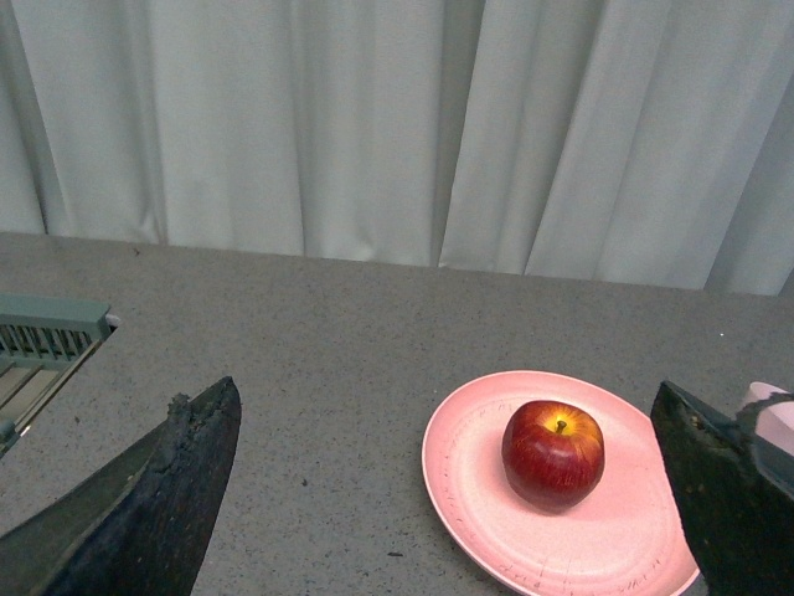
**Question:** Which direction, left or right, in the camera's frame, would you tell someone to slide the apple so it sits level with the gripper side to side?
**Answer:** left

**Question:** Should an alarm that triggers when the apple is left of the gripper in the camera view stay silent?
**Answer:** yes

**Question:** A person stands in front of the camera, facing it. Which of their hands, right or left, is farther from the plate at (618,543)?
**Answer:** right

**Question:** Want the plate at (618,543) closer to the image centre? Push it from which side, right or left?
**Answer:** right

